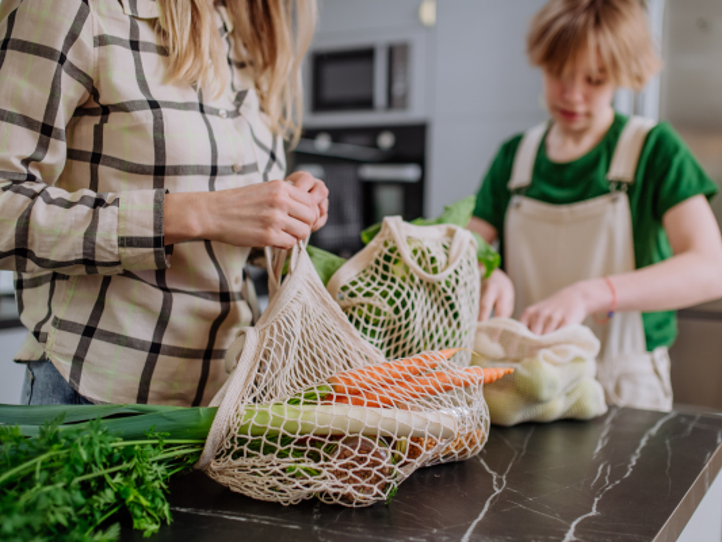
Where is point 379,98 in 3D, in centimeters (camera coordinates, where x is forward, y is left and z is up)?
(294, -8, 76)

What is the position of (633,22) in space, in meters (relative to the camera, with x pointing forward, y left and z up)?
(1.35, -0.55, 0.50)

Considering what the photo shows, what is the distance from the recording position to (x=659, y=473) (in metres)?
0.76

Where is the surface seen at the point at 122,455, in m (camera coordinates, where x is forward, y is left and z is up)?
(0.56, 0.20, -0.16)

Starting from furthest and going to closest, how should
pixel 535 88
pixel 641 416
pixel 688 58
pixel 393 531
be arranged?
pixel 535 88 > pixel 688 58 > pixel 641 416 > pixel 393 531

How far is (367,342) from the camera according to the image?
759 mm

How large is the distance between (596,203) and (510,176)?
0.24 m

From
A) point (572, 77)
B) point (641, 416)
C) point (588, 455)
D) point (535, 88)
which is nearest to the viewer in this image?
point (588, 455)

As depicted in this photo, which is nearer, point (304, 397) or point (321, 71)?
point (304, 397)

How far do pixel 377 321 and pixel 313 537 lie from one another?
0.97 feet

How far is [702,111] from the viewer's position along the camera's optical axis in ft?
6.99

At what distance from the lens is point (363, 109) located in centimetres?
297

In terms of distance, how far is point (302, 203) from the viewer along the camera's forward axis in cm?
68

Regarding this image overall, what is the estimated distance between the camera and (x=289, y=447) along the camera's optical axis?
605mm

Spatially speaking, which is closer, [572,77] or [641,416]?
[641,416]

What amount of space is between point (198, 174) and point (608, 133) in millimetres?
1013

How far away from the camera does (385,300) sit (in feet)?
2.54

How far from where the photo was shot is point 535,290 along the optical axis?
1.57m

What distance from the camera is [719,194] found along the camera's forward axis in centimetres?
209

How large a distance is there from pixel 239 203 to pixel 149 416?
22cm

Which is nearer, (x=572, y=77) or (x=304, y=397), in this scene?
(x=304, y=397)

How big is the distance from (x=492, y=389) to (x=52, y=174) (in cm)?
60

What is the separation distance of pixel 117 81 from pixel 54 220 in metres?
0.17
